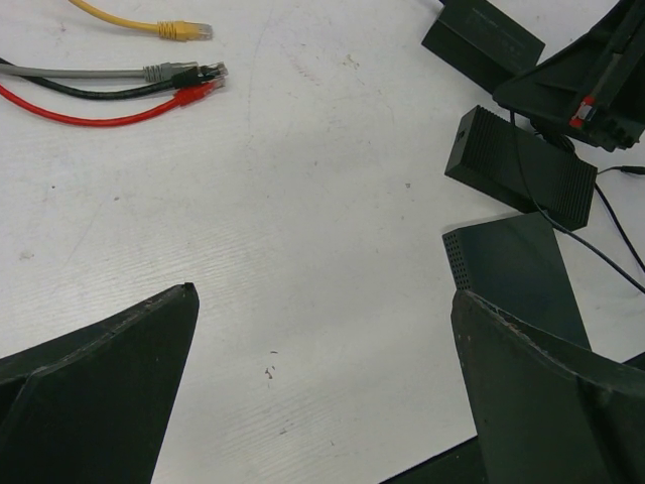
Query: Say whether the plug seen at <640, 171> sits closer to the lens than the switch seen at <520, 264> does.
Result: nope
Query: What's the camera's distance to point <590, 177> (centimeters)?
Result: 40.7 cm
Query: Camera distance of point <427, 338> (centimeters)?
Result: 36.6 cm
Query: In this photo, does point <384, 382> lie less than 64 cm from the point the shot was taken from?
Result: yep
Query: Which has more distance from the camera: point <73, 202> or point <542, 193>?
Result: point <542, 193>
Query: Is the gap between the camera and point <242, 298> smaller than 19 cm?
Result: nope
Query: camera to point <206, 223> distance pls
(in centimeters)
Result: 34.4 cm
